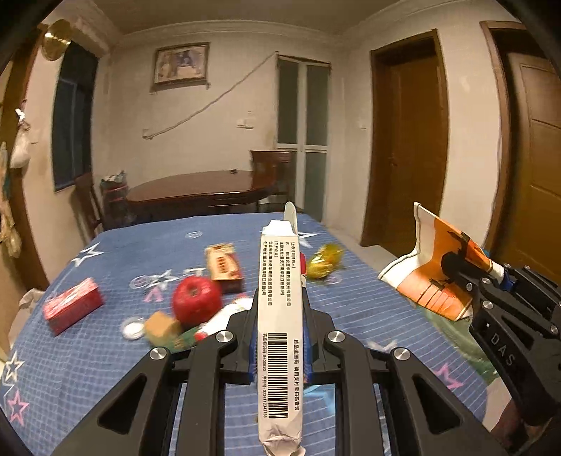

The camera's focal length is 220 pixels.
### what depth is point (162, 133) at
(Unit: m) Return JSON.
{"answer_m": 1.77}

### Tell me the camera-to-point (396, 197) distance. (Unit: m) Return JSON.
{"answer_m": 1.83}

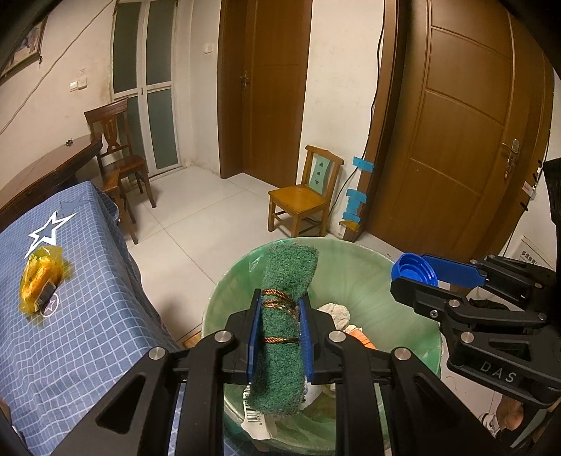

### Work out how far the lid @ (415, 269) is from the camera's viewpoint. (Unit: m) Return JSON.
{"answer_m": 0.14}

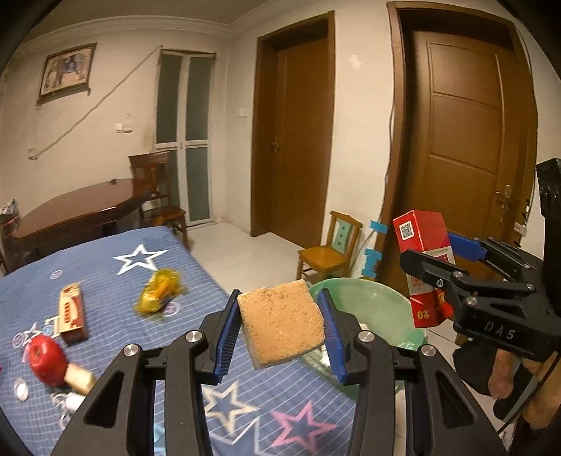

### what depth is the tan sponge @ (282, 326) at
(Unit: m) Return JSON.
{"answer_m": 0.09}

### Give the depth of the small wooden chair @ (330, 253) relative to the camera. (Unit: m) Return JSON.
{"answer_m": 1.39}

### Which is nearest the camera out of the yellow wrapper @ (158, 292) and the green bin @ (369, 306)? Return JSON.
{"answer": "yellow wrapper"}

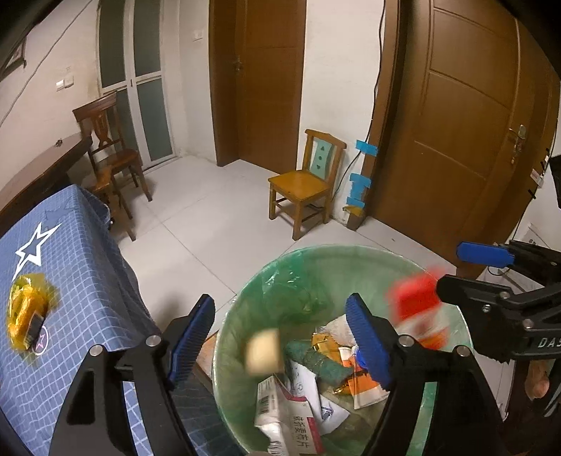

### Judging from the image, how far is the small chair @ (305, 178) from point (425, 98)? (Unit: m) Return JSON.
{"answer_m": 0.80}

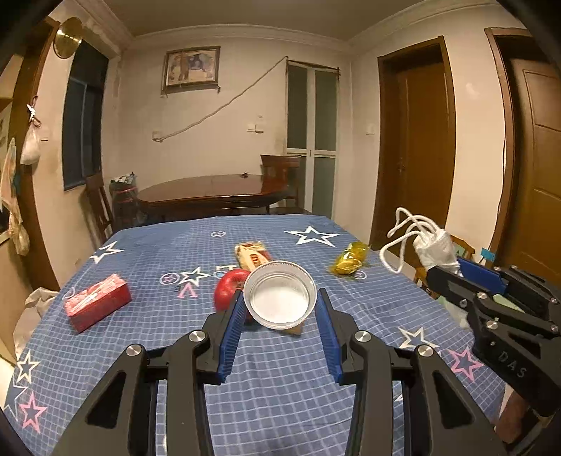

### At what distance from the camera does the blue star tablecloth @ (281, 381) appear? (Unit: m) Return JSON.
{"answer_m": 0.19}

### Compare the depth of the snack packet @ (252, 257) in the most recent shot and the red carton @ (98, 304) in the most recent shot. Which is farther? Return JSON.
{"answer": "snack packet"}

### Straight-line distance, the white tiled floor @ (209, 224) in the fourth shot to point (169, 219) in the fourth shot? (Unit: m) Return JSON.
{"answer_m": 0.30}

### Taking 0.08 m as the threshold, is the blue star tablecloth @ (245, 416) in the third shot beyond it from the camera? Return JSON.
{"answer": true}

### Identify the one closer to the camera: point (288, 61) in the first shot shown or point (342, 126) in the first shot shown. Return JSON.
{"answer": "point (288, 61) in the first shot shown"}

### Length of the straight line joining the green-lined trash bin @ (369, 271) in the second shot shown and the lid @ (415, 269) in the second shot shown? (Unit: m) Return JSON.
{"answer_m": 0.12}

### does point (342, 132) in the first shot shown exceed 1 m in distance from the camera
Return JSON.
{"answer": true}

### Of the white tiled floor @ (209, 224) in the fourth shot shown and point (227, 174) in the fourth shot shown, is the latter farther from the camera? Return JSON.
{"answer": true}

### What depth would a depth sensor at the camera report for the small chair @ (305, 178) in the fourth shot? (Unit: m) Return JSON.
{"answer_m": 1.15}

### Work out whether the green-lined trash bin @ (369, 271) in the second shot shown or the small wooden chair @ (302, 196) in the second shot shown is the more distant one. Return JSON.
{"answer": "small wooden chair"}

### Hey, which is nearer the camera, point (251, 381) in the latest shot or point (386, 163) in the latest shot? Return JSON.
{"answer": "point (251, 381) in the latest shot"}

